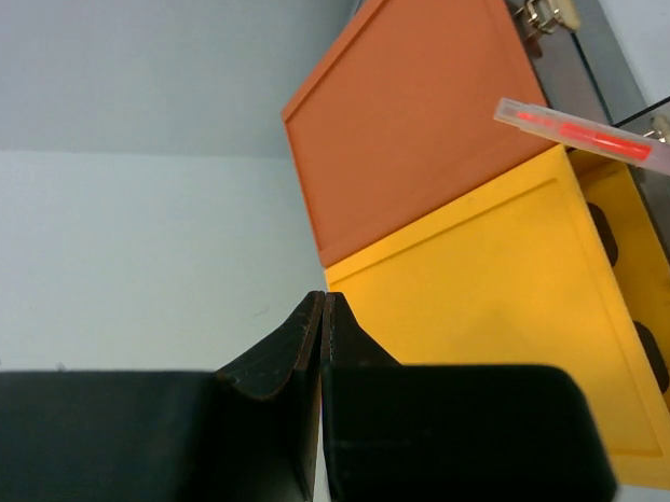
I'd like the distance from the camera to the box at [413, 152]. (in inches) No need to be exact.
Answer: 11
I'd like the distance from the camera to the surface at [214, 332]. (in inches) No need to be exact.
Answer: 19
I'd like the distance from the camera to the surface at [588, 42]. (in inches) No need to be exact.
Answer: 10
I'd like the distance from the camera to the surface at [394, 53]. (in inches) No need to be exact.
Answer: 11
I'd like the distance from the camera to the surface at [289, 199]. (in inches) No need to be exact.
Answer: 26
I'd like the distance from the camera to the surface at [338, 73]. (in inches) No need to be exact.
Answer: 13
